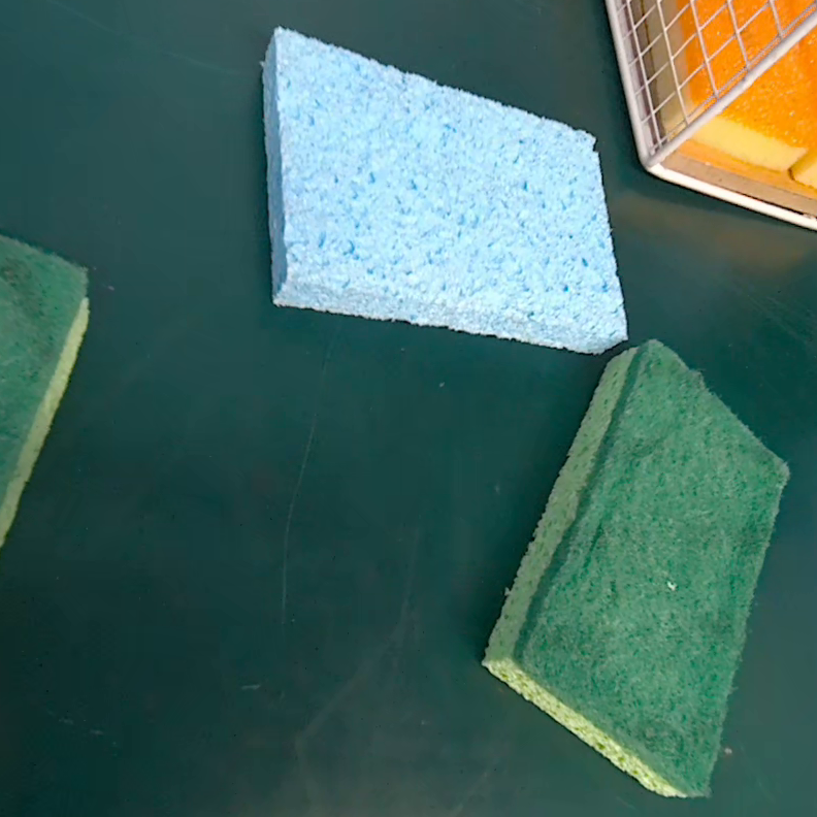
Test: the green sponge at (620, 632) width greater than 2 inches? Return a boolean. True
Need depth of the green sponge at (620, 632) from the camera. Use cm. 18.9 centimeters.
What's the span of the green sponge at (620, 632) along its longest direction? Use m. 0.109 meters.
